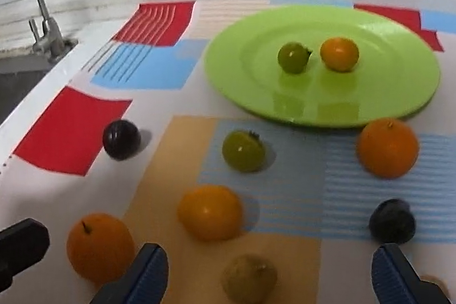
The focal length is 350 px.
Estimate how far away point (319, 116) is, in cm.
25.1
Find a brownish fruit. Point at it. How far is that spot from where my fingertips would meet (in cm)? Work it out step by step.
Where the fingertips would meet: pixel (272, 249), depth ≈ 12.9 cm
Brownish fruit: pixel (249, 279), depth ≈ 15.9 cm
Ahead = object depth - fingertip depth = 15.9 - 12.9 = 3.0 cm
Right of the fingertips ≈ -1.1 cm
Down from the fingertips ≈ 2.4 cm
Distance = sqrt(ahead^2 + right^2 + down^2) = sqrt(3.0^2 + (-1.1)^2 + 2.4^2) = 4.0 cm
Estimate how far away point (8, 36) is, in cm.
49.6
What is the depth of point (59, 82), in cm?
34.9
